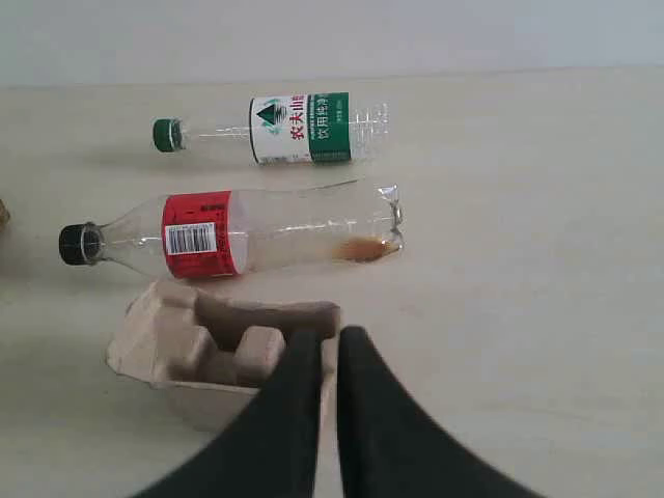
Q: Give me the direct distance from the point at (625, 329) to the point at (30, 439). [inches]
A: Approximately 14.2 in
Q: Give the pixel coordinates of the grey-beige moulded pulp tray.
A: (198, 354)
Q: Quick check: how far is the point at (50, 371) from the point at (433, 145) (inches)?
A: Approximately 15.0 in
